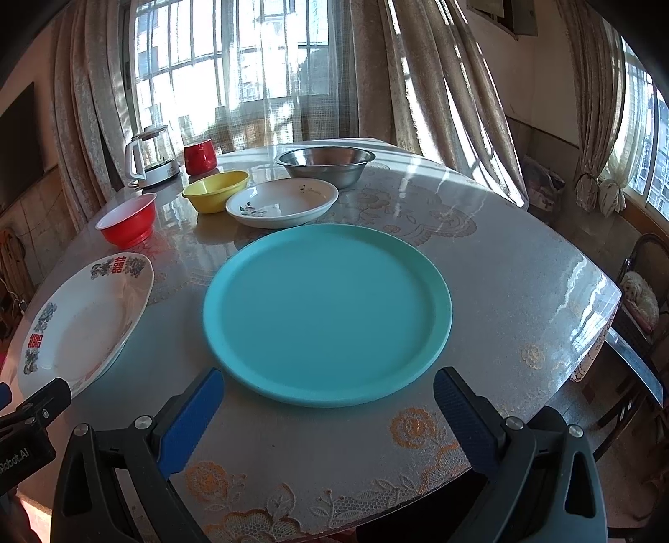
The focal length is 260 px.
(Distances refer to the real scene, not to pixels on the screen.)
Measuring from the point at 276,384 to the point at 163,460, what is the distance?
103 millimetres

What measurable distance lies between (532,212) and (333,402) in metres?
2.198

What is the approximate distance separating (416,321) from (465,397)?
0.117m

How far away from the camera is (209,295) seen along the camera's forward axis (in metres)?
0.203

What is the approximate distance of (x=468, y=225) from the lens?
0.322 m

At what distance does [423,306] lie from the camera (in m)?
0.202

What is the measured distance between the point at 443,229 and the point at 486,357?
0.641ft

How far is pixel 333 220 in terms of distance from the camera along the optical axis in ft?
1.062

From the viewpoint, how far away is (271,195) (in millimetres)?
373

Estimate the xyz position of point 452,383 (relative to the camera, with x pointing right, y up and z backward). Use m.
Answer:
(0.048, -0.036, -0.087)

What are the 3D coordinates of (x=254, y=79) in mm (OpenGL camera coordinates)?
(-324, 919, -797)

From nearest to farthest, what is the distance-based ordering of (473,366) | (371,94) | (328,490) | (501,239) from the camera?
(328,490)
(473,366)
(501,239)
(371,94)

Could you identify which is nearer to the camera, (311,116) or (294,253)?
(294,253)

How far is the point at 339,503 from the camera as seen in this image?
0.102 meters

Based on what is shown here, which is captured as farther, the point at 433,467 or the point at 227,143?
the point at 227,143

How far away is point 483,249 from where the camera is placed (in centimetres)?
27.6

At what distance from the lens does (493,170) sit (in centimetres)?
104.5
